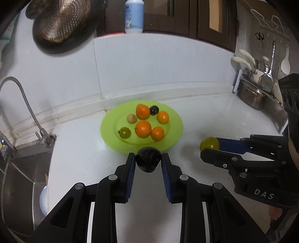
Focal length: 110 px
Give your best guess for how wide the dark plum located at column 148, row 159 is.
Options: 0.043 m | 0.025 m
0.025 m

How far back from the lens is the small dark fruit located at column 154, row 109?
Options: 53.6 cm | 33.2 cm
33.2 cm

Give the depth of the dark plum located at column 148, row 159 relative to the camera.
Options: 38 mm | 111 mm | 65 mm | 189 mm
111 mm

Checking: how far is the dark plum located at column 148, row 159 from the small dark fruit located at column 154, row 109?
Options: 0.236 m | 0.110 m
0.236 m

